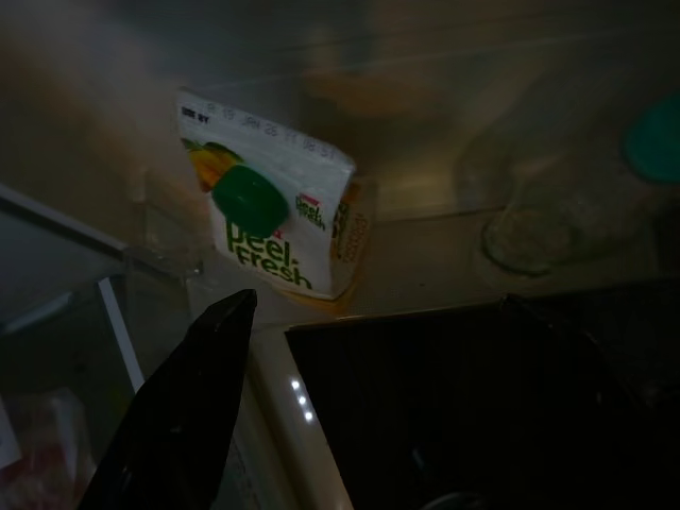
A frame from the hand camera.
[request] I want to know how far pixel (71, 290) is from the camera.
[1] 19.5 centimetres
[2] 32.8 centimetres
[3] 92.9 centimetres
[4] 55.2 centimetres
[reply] [2]
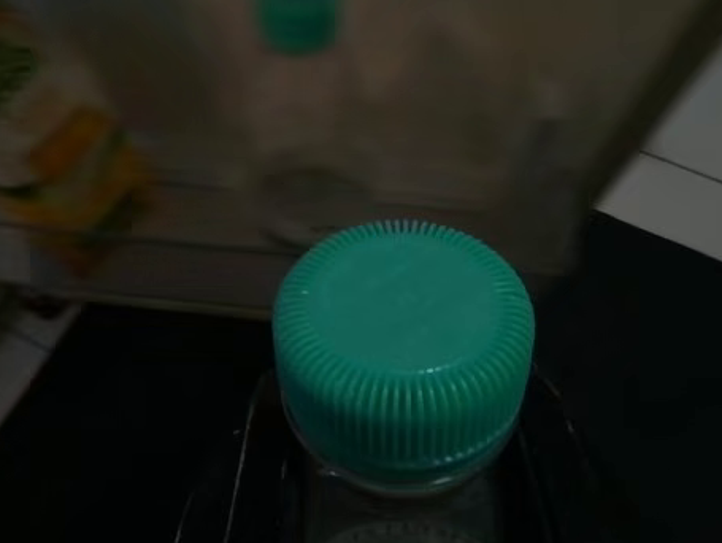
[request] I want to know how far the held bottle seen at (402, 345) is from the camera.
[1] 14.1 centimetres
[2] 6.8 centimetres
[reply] [2]
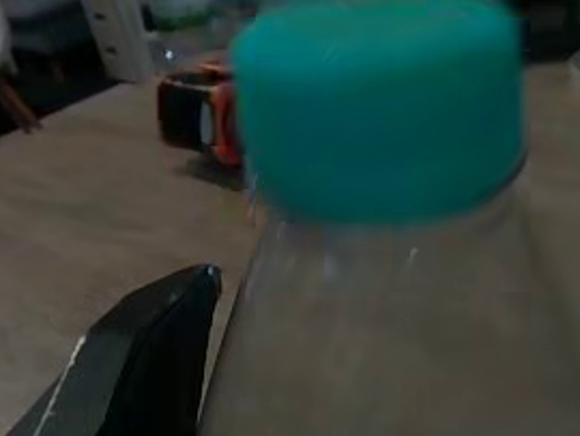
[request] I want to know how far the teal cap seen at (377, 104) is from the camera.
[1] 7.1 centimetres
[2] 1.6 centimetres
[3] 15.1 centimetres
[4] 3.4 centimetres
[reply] [1]
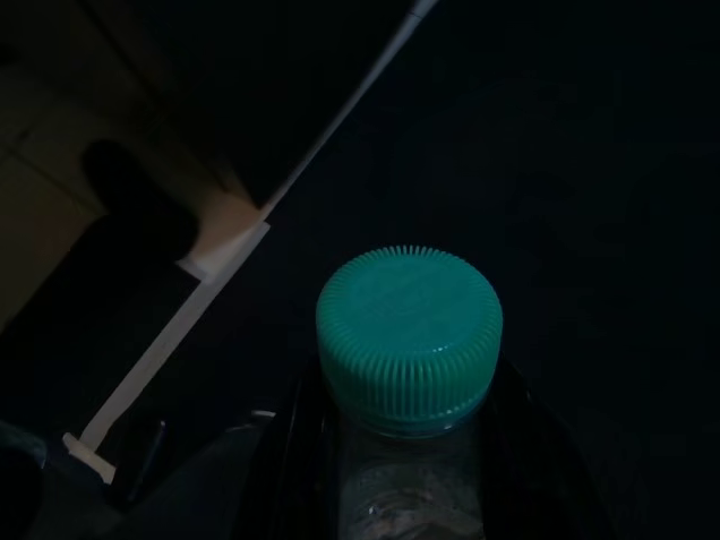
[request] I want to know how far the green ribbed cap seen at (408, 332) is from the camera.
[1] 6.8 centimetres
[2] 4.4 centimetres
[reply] [1]
